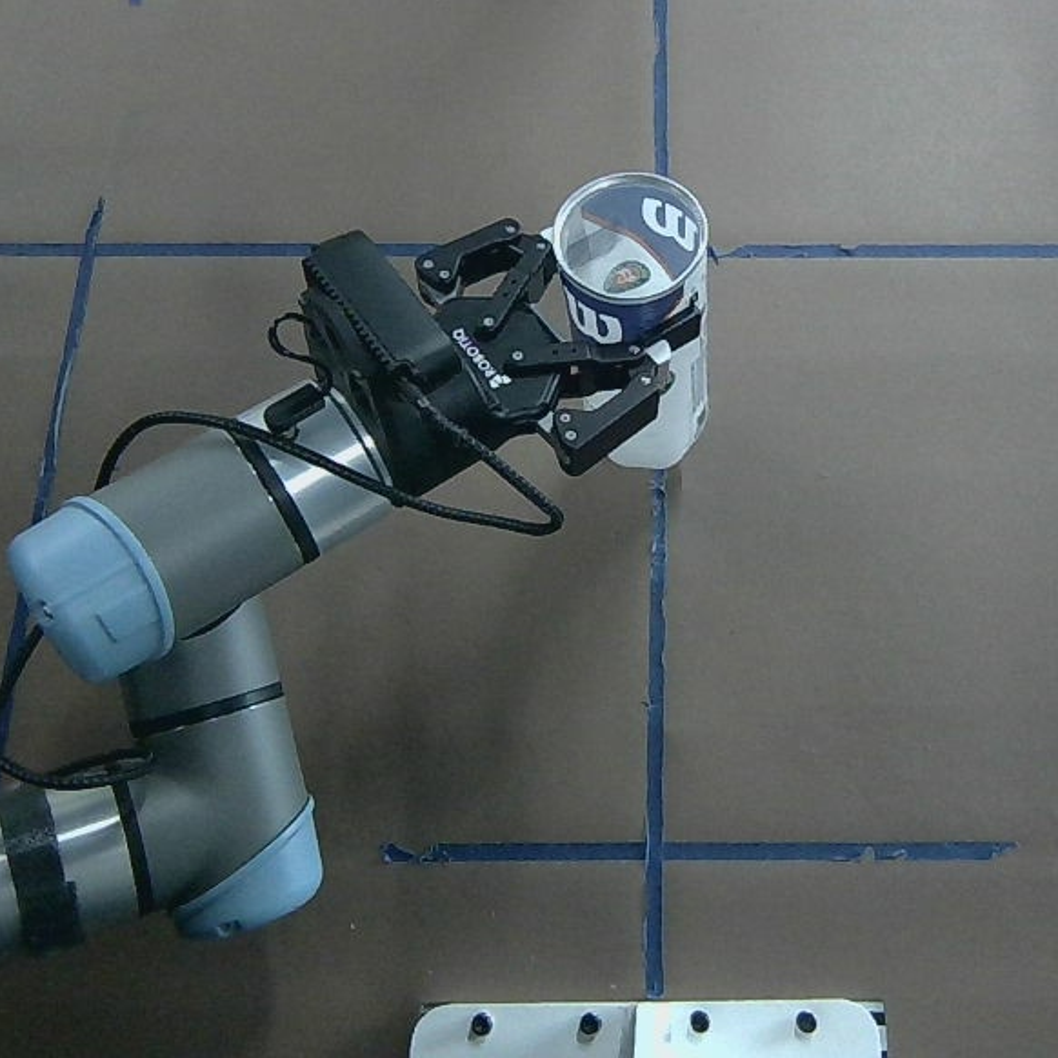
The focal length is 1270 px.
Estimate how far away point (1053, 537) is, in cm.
82.4
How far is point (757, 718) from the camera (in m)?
0.78
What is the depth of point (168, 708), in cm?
61.9
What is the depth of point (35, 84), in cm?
93.7
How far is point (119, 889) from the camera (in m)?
0.59
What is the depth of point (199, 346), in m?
0.87
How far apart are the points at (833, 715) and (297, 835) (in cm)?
32.4
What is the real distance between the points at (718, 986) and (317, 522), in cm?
37.2
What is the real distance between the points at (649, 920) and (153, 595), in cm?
36.6
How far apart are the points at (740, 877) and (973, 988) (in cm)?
14.6
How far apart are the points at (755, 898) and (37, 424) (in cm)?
55.7
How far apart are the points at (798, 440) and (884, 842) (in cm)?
25.8
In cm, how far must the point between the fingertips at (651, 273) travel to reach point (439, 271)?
11.1
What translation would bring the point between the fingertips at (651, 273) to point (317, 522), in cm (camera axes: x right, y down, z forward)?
-14.6, 12.2, -10.7
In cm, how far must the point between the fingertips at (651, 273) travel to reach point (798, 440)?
22.0
